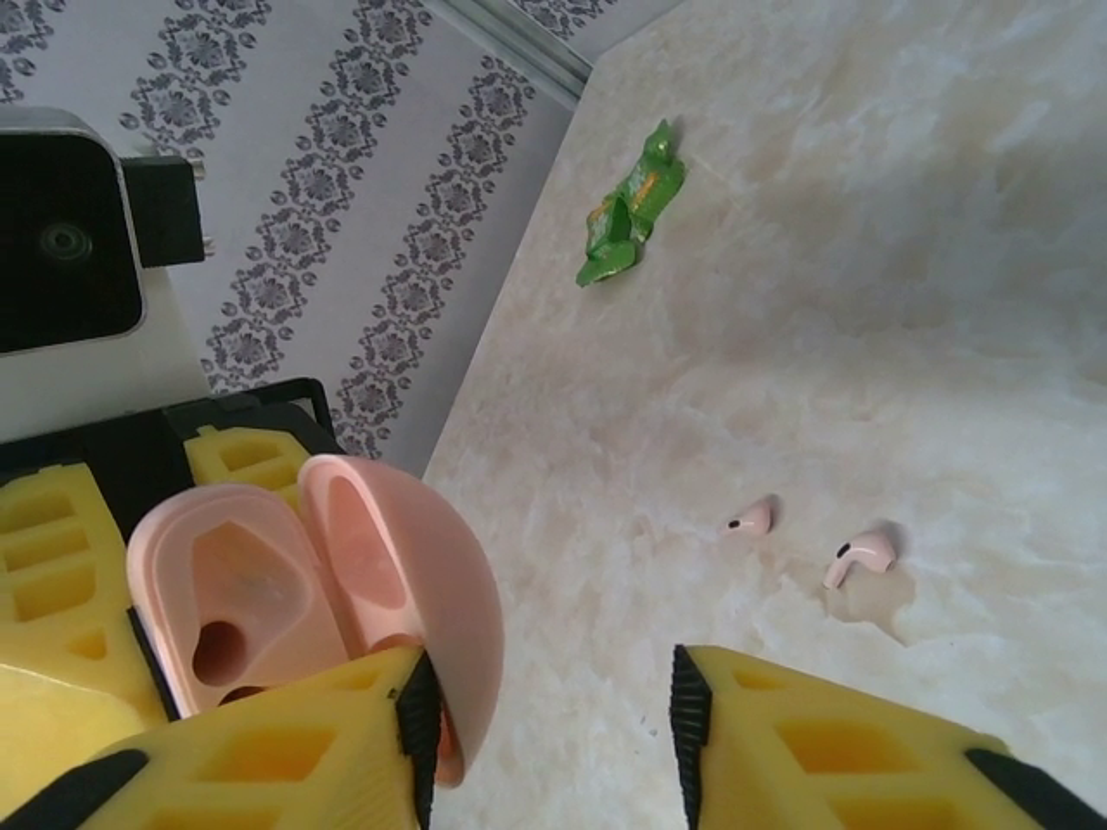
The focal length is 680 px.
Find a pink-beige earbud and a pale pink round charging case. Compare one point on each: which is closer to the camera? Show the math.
Pink-beige earbud: pixel (870, 549), depth ≈ 25.8 cm
Pale pink round charging case: pixel (255, 595), depth ≈ 9.2 cm
Compare the depths: 9.2 < 25.8
Answer: pale pink round charging case
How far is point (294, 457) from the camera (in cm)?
13.7
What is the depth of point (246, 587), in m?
0.09
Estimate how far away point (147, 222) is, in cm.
14.3
